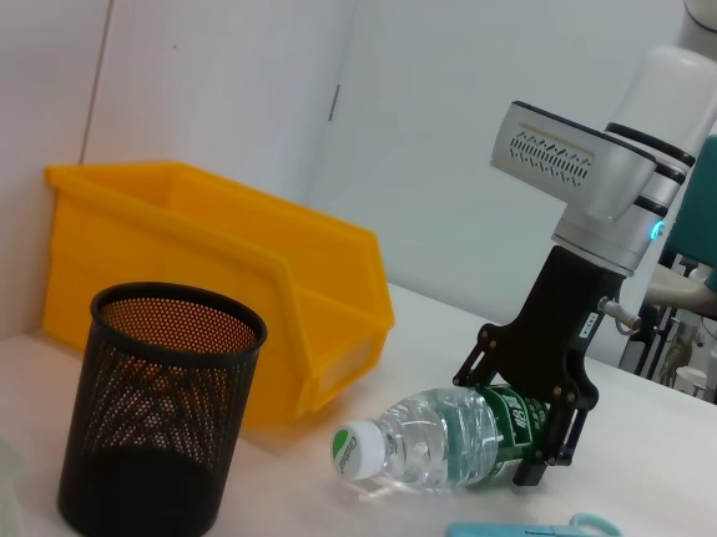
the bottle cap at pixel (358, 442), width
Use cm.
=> 3.2 cm
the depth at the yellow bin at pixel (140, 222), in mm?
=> 474 mm
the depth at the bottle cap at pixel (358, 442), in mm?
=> 435 mm
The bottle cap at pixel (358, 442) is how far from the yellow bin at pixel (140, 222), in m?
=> 0.191 m
